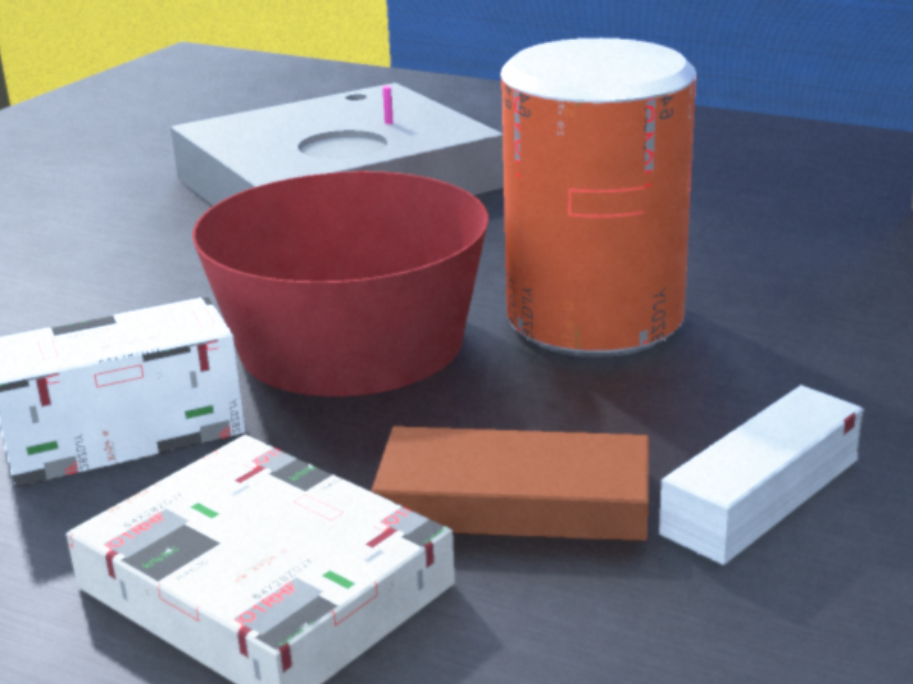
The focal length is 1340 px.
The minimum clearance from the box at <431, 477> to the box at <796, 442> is 0.004 m.
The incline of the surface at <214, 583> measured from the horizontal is 0 degrees.
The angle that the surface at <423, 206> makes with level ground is 78 degrees.
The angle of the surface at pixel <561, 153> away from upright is 0 degrees.
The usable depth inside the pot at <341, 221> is 0.046 m.
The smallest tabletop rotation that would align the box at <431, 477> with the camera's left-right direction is 8 degrees.
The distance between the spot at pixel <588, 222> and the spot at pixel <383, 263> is 0.117 m.
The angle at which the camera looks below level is 27 degrees.
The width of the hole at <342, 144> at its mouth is 0.045 m.
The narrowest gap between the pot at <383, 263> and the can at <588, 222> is 0.008 m.
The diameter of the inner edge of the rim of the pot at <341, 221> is 0.112 m.
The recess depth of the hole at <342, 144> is 0.004 m.
